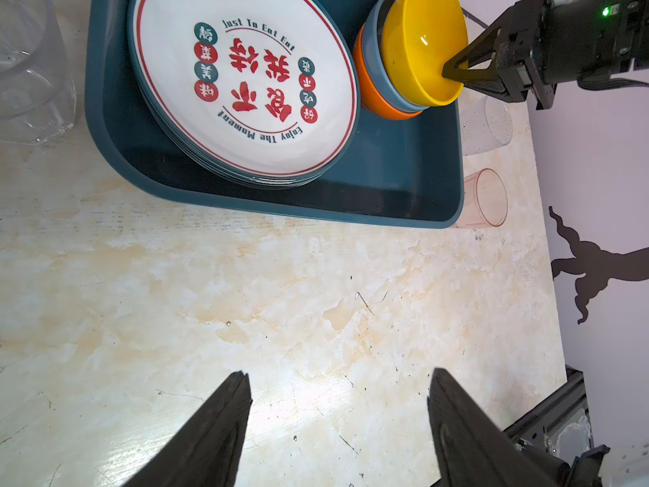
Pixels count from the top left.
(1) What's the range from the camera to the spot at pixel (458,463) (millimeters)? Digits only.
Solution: 75
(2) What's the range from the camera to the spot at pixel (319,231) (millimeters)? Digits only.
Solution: 304
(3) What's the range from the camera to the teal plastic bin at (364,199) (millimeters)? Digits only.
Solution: 334
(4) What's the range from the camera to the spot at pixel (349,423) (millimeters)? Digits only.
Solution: 303
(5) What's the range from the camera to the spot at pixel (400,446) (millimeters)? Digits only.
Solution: 334
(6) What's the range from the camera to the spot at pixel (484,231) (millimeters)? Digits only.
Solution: 465
